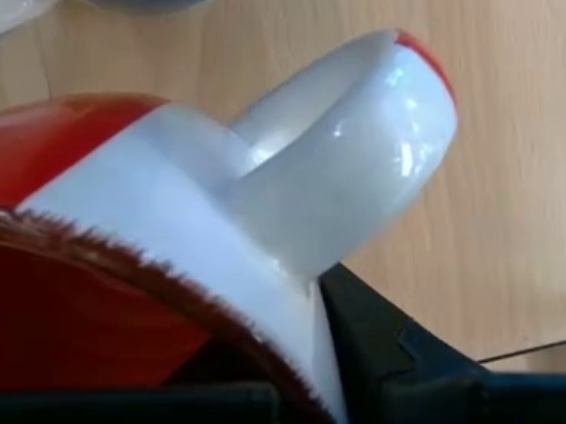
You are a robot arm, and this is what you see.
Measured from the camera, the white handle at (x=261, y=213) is 7.3 cm away.
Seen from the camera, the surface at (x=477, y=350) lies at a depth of 18.3 cm.
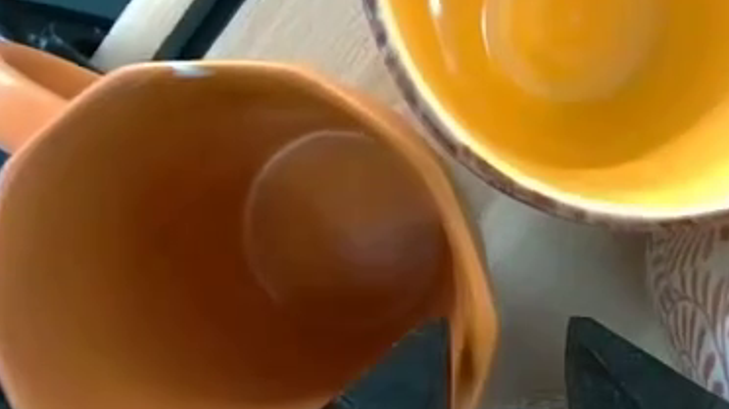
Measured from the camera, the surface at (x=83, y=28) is 25.9 cm away.
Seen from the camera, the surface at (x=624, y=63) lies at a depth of 16.5 cm.
